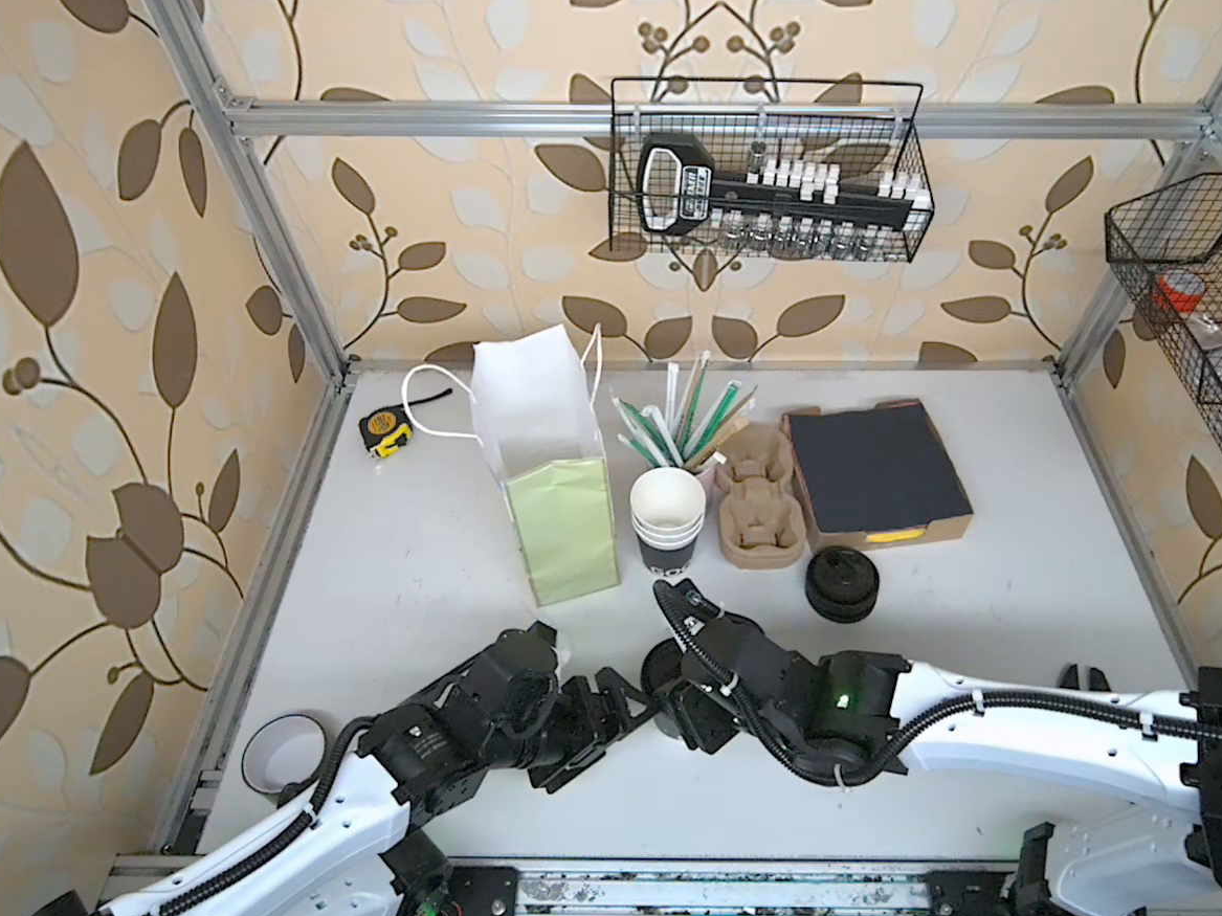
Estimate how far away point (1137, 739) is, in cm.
45.1
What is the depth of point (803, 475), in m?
1.033
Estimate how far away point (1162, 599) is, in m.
1.020
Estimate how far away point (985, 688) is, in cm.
52.3
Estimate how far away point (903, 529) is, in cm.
99.3
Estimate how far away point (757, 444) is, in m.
1.064
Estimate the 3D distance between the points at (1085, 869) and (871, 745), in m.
0.221
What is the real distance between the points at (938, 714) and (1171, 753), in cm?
12.7
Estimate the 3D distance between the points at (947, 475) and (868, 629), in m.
0.235
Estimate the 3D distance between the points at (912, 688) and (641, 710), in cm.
30.0
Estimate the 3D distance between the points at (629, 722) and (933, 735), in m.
0.293
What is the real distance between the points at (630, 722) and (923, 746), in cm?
28.3
